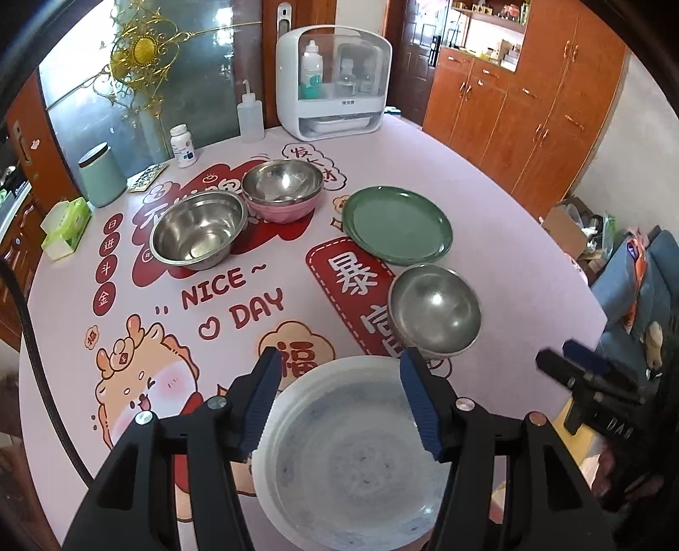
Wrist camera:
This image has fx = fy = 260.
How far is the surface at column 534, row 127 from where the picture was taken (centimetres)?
109.2 centimetres
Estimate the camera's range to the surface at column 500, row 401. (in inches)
10.1 inches
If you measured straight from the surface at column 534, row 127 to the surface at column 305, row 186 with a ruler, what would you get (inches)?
69.5 inches
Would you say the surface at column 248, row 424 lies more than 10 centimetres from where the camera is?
No
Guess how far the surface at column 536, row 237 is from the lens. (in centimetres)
43.6 centimetres
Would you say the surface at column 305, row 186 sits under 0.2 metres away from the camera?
No
